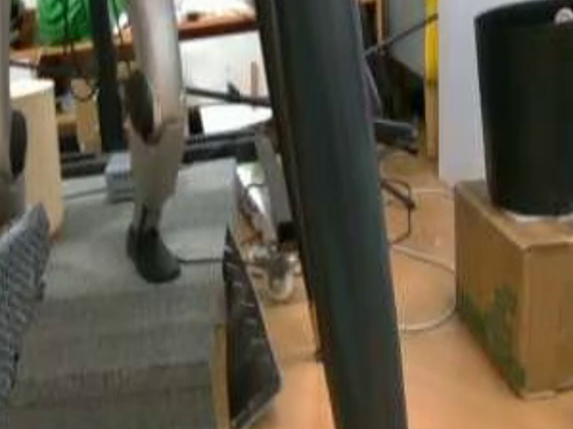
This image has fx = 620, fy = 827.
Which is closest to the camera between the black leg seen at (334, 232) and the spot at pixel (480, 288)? the black leg seen at (334, 232)
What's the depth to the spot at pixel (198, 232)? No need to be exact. approximately 137 centimetres
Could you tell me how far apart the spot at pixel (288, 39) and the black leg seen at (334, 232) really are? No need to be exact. approximately 8 centimetres
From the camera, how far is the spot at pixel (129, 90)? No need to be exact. approximately 104 centimetres
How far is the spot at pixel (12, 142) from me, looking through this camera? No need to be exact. approximately 106 centimetres
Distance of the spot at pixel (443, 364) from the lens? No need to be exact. approximately 109 centimetres
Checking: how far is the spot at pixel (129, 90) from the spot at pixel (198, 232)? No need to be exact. approximately 39 centimetres
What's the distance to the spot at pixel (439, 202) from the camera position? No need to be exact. approximately 174 centimetres
